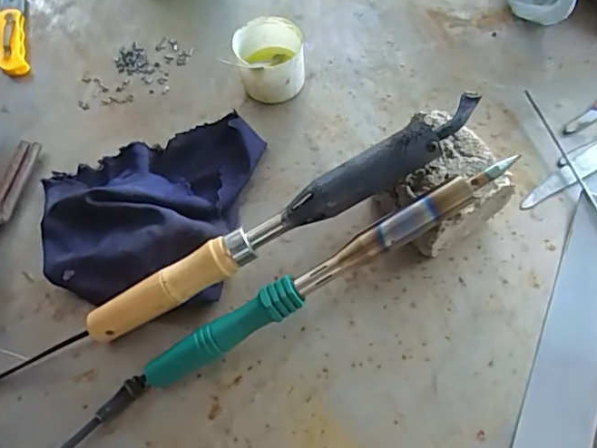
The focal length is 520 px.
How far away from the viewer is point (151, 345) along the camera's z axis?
16.58 inches

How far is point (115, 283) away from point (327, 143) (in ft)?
0.72

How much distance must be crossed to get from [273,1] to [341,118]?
18.1cm

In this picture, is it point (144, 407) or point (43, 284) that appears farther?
point (43, 284)

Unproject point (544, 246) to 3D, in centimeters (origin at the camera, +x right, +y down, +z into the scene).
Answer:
(20.9, 1.8, 42.7)

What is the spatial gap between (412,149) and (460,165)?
0.05 metres

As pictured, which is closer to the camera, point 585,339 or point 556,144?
point 585,339

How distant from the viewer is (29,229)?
1.594 ft

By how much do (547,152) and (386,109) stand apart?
0.511 feet

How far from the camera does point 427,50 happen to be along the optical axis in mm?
529

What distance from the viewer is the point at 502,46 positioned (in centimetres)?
53.3

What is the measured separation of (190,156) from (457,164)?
23.6cm

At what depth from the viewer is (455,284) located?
1.365ft

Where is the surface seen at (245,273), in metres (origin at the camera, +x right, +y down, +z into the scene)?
(-0.043, 0.040, 0.433)

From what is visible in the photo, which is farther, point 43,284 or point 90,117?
point 90,117

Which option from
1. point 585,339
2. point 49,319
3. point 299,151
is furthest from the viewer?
point 299,151

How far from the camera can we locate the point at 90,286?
0.42m

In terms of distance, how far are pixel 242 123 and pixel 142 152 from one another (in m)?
0.10

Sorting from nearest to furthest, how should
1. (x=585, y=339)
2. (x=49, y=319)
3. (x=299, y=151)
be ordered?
(x=585, y=339) < (x=49, y=319) < (x=299, y=151)

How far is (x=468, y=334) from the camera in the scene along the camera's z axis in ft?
1.31

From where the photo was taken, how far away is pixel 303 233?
443mm

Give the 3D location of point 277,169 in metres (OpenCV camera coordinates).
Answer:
(-0.019, -0.051, 0.476)

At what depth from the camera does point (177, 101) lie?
1.702ft
